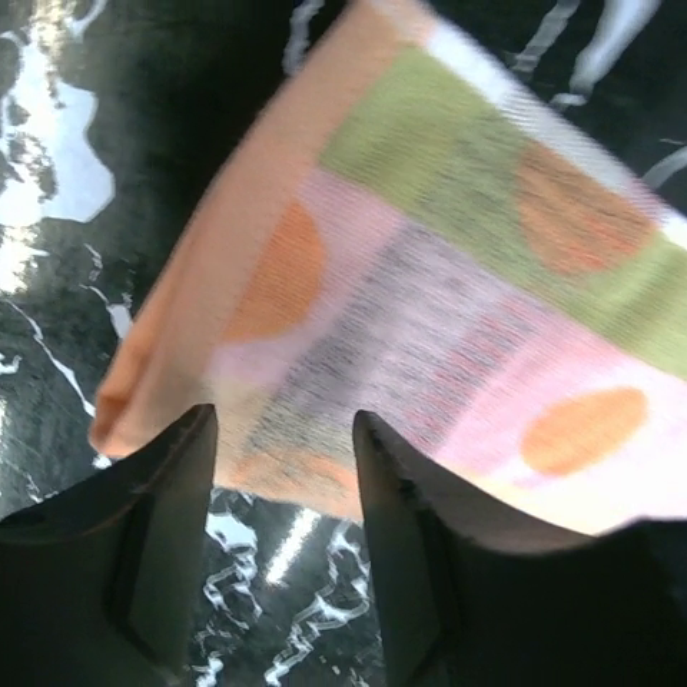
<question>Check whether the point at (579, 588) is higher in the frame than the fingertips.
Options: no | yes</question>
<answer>no</answer>
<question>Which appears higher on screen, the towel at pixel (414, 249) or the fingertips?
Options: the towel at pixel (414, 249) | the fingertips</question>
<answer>the towel at pixel (414, 249)</answer>
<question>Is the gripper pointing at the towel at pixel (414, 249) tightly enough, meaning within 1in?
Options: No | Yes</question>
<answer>No</answer>
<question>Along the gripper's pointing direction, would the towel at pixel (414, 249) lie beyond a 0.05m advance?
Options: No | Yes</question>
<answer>No</answer>
